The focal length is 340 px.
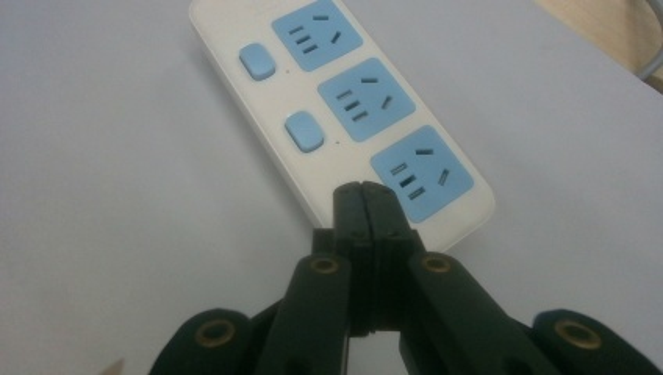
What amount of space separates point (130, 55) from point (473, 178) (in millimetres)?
191

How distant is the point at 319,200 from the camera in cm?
14.0

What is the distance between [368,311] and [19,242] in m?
0.169

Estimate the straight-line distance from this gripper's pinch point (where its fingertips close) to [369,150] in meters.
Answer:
0.042

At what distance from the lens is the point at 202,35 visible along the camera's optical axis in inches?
6.32

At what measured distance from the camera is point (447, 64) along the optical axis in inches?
7.82

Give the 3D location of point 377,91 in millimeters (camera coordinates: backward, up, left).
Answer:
(-156, 44, -21)

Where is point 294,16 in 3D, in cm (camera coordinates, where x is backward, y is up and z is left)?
(-16.6, 8.4, 1.8)

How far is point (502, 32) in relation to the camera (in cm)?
20.8

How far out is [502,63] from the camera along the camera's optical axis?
0.201 meters

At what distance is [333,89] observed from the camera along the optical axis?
15.4cm

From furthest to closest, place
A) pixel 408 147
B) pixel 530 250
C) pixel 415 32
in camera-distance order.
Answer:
pixel 415 32 → pixel 530 250 → pixel 408 147

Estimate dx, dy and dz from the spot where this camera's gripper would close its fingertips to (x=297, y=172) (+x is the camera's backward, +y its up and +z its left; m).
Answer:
(-0.030, 0.013, 0.023)

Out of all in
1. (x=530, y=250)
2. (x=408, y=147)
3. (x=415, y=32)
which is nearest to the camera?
(x=408, y=147)

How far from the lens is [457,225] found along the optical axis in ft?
0.457

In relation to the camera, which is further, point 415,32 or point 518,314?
point 415,32

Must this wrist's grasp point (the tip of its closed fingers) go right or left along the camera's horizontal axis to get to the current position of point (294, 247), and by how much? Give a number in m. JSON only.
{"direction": "left", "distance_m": 0.026}

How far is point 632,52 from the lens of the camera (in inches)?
9.03

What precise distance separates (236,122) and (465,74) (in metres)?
0.133

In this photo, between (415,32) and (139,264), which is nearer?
(139,264)

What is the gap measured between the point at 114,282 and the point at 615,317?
235mm

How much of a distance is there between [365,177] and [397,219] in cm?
5.6

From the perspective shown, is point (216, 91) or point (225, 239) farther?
point (216, 91)

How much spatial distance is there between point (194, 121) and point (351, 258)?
0.134 meters

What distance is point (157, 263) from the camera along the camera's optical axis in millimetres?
156

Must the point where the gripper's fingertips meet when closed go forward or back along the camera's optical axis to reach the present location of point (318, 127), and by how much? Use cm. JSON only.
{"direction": "forward", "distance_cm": 3.5}

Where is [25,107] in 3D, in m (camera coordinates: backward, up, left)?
(-0.175, 0.042, 0.158)
